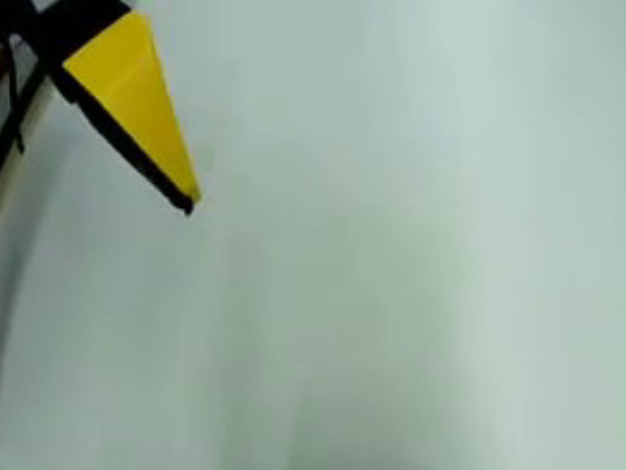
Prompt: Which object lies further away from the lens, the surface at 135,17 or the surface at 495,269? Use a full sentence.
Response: Of the surface at 135,17 and the surface at 495,269, the camera is farther from the surface at 495,269.

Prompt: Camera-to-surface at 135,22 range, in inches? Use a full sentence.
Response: From where the picture was taken, the surface at 135,22 is about 4.1 inches away.

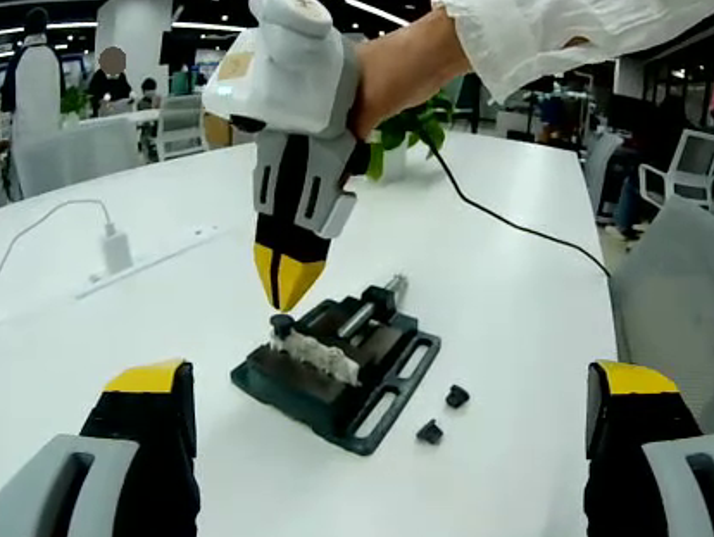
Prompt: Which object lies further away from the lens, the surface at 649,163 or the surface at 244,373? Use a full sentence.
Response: Of the surface at 649,163 and the surface at 244,373, the camera is farther from the surface at 649,163.

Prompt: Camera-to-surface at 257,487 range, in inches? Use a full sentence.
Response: From where the picture was taken, the surface at 257,487 is about 8.2 inches away.

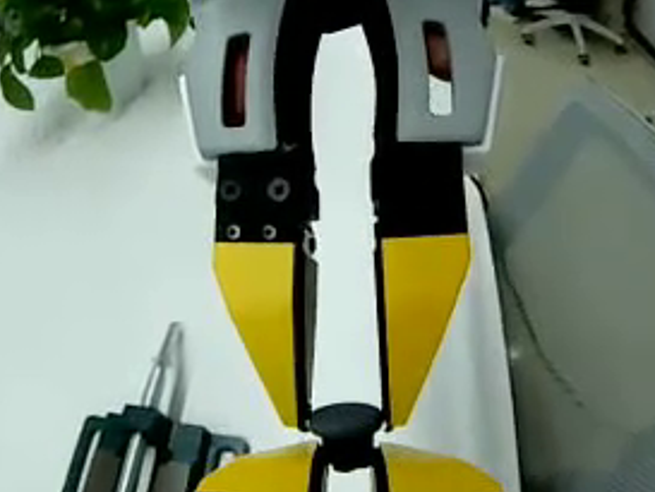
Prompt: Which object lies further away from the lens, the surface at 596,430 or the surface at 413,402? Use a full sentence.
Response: Of the surface at 596,430 and the surface at 413,402, the camera is farther from the surface at 596,430.

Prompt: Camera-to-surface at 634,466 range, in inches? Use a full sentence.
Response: From where the picture was taken, the surface at 634,466 is about 9.8 inches away.

